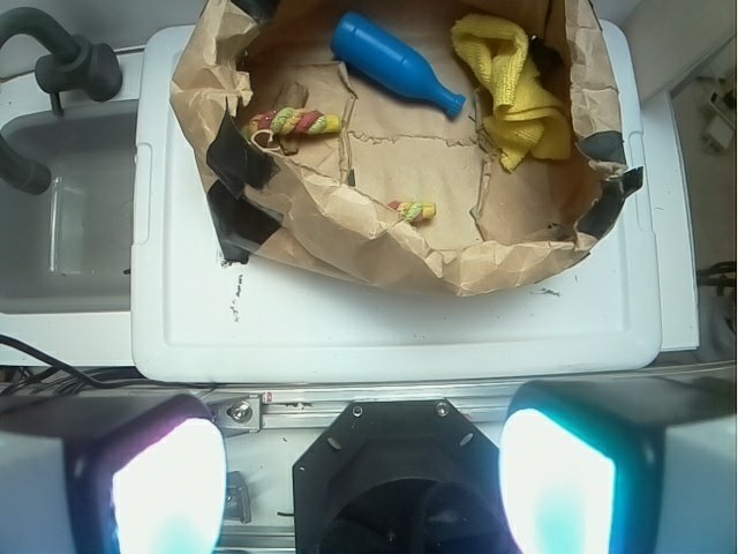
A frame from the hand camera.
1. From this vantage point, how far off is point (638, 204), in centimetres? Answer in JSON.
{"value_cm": 27.8}
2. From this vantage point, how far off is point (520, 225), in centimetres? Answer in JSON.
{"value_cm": 27.4}
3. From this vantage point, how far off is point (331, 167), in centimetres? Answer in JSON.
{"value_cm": 28.0}
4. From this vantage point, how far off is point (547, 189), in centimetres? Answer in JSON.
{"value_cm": 27.3}
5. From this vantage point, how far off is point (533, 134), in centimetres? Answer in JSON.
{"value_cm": 25.3}
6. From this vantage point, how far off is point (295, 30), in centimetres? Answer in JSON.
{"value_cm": 28.6}
